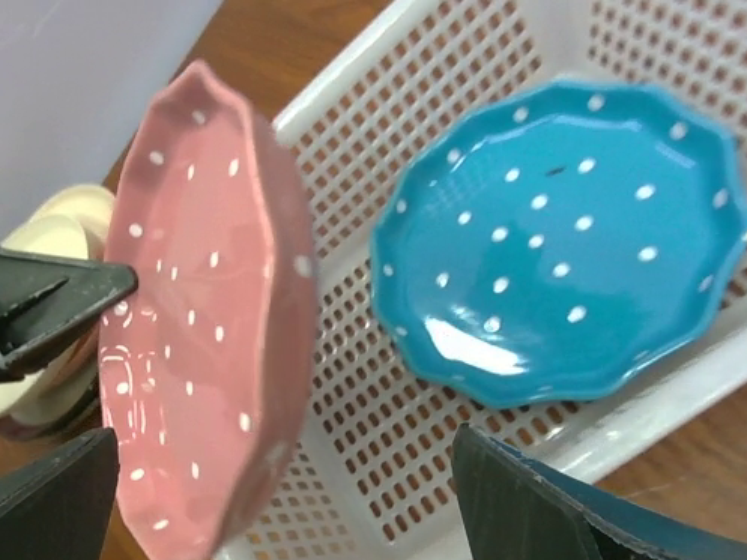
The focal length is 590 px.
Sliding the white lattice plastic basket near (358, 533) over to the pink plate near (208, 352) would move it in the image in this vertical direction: up.
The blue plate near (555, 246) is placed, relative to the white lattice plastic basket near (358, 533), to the right in this shot.
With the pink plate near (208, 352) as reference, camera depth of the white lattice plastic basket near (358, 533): farther.
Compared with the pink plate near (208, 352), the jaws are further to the right in the image.
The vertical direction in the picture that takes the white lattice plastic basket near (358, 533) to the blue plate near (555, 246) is up.
